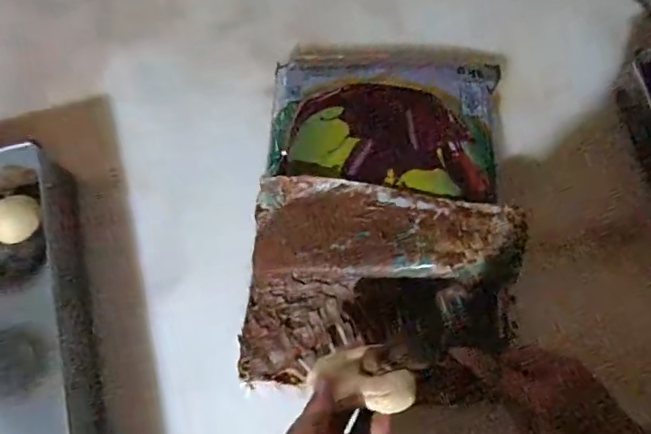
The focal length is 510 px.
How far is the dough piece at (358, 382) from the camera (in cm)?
40.5
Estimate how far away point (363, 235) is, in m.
0.496
